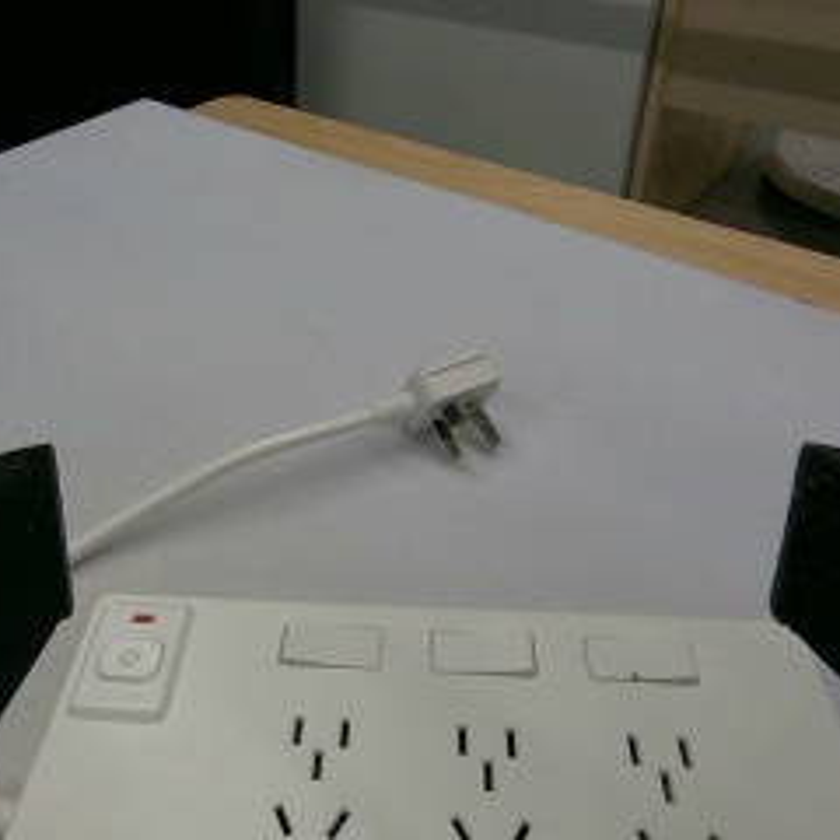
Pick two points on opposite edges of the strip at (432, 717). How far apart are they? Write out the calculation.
True size ≈ 21.0 cm
Edges: (54, 717), (834, 717)
Size in pixels = 834 − 54 = 780 px
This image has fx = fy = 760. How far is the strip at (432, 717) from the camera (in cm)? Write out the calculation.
Distance from the camera = focal length × true size / size in pixels = 760 × 21.0 / 780 = 20.5 cm
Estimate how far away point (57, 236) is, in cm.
48.5
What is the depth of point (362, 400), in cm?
34.3
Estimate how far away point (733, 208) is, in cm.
171.9
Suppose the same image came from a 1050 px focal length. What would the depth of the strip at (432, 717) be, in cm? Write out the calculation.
Distance from the camera = focal length × true size / size in pixels = 1050 × 21.0 / 780 = 28.3 cm
